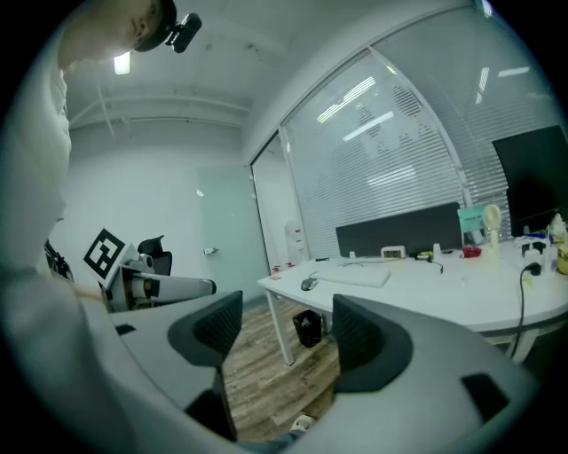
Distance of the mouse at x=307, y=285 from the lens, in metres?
0.568 metres.

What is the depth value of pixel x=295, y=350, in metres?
0.921 metres.

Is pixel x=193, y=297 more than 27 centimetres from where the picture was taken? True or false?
False.

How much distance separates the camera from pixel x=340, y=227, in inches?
37.7 inches.

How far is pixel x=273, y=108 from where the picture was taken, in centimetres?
150.8 centimetres.

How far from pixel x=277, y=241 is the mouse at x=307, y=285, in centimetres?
195.8 centimetres.

